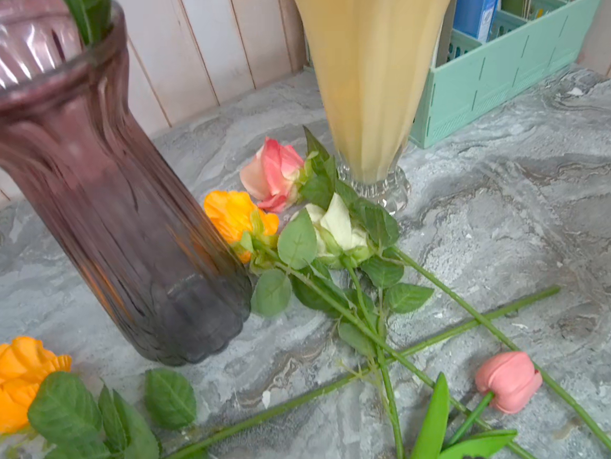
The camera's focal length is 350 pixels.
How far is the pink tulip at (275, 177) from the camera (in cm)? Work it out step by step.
Actual size ≈ 5.1 cm
Endpoints: (252, 159), (296, 193)
Size in pixels = √((296 - 252)² + (193 - 159)²) = 56 px
Distance = focal length × actual size / size in pixels = 350 × 5.1 / 56 = 31.9 cm
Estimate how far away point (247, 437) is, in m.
0.257
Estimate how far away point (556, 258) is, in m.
0.334
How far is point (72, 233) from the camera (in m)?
0.174
